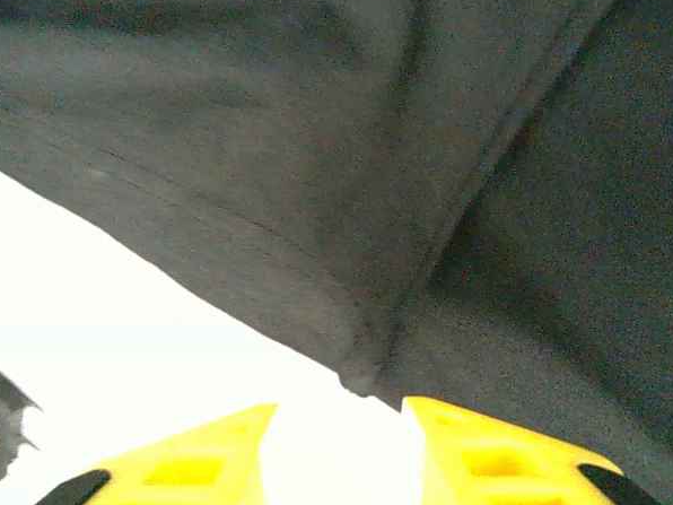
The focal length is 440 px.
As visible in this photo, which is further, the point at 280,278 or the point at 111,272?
the point at 111,272

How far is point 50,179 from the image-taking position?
16.2 centimetres

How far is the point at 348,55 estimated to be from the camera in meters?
0.11

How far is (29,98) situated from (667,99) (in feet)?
0.61

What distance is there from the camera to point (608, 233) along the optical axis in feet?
0.34

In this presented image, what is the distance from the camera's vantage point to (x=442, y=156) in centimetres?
11.1

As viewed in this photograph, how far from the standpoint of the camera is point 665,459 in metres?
0.11

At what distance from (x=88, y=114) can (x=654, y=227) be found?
0.16 metres

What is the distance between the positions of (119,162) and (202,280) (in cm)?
4.8

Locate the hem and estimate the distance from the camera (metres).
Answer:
[364,372], 0.130 metres

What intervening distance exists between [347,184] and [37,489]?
0.834 feet

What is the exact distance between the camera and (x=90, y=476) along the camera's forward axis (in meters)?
0.06

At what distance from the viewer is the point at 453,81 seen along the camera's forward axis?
106mm

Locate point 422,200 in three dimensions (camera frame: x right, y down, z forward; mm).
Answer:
(23, -14, 115)

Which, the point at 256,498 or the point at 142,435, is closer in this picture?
the point at 256,498

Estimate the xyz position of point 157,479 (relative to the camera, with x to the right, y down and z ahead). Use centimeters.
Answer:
(-2.7, 3.4, 6.6)

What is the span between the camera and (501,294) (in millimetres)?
114

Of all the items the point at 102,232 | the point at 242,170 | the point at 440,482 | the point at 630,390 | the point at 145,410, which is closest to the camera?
the point at 440,482
